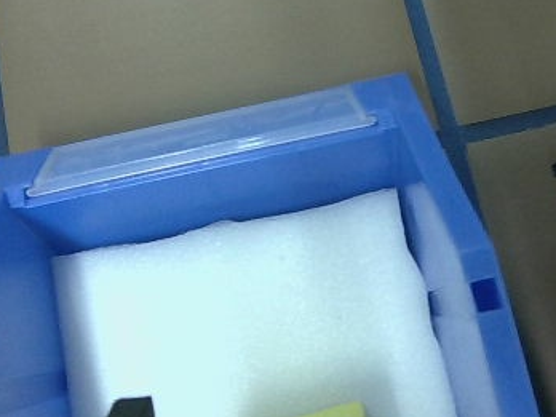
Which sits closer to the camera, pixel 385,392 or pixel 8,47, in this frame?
pixel 385,392
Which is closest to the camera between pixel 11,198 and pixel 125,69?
pixel 11,198
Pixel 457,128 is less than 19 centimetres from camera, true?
nope
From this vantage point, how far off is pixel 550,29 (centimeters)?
about 38.4 centimetres
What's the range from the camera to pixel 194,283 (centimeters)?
about 35.2 centimetres
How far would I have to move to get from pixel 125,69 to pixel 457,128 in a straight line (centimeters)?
about 18.4 centimetres
